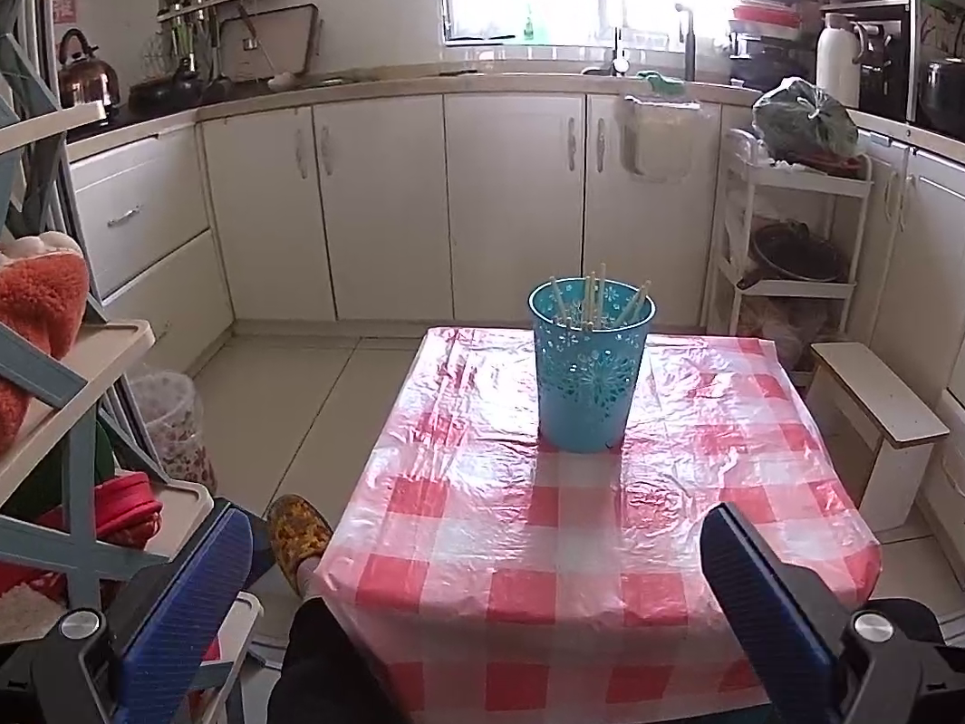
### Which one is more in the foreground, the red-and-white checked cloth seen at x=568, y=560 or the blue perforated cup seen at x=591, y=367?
the red-and-white checked cloth

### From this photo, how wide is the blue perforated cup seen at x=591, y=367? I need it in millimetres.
109 millimetres

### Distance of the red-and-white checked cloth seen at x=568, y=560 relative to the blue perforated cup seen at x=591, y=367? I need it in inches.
7.4 inches

